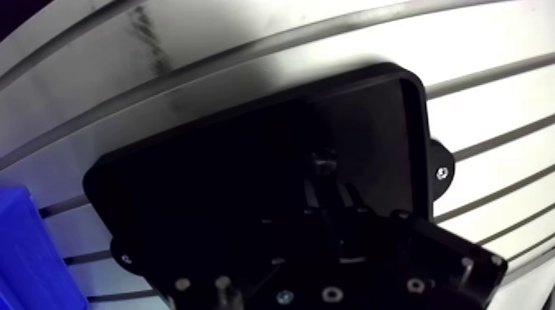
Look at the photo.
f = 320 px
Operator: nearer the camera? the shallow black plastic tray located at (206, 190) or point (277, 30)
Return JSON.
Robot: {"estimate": "point (277, 30)"}
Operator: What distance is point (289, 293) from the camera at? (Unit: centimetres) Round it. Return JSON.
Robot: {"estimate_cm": 9}
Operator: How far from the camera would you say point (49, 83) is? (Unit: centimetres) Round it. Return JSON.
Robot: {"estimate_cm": 16}
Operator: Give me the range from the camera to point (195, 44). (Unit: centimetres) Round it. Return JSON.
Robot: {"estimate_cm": 15}
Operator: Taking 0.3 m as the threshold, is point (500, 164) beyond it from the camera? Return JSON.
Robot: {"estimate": false}
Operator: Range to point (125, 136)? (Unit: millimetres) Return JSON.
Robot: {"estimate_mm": 173}
